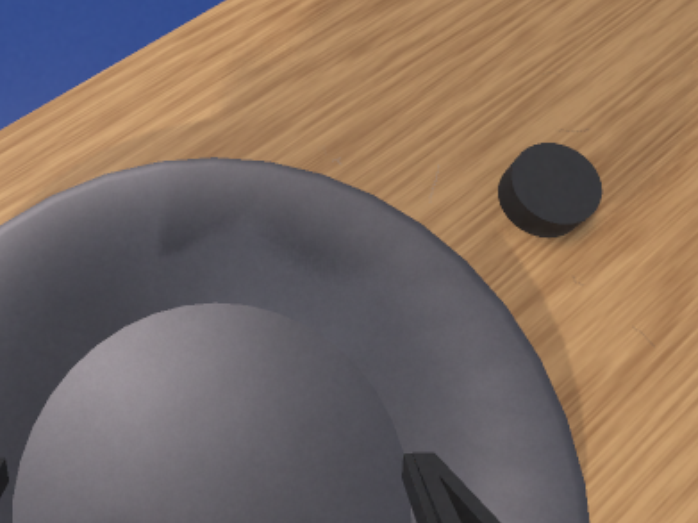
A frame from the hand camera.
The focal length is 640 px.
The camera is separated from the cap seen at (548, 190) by 21.3 cm.
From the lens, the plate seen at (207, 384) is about 18.1 cm away.
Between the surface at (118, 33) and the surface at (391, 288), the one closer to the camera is the surface at (391, 288).
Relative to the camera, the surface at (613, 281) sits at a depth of 21.9 cm.
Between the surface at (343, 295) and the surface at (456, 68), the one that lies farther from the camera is the surface at (456, 68).
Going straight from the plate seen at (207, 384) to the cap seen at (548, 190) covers 12.3 cm.
